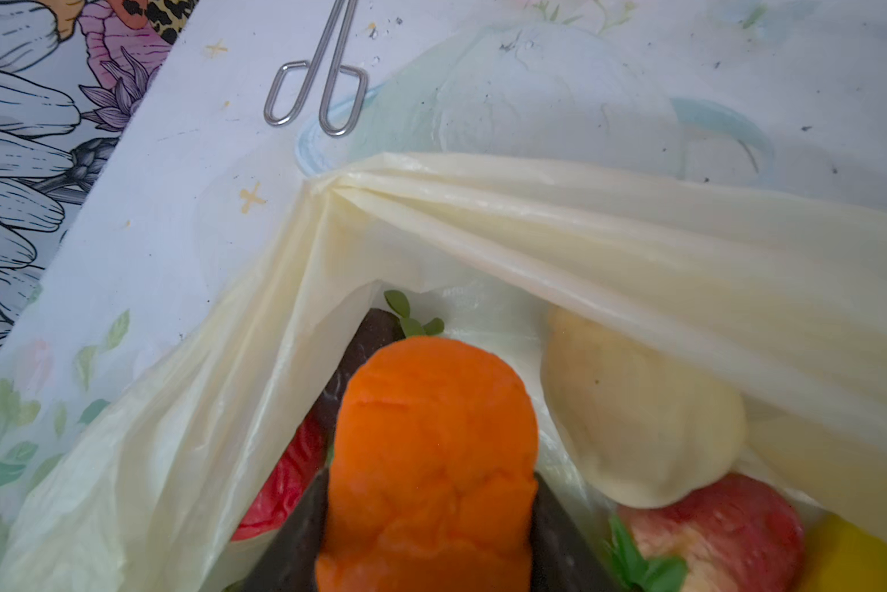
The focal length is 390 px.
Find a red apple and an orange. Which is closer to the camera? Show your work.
Red apple: pixel (721, 522), depth ≈ 13.3 cm
Orange: pixel (432, 427), depth ≈ 7.8 cm
Comparison: 7.8 < 13.3
Answer: orange
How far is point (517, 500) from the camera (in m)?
0.078
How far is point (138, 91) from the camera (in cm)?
38.4
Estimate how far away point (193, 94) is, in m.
0.311
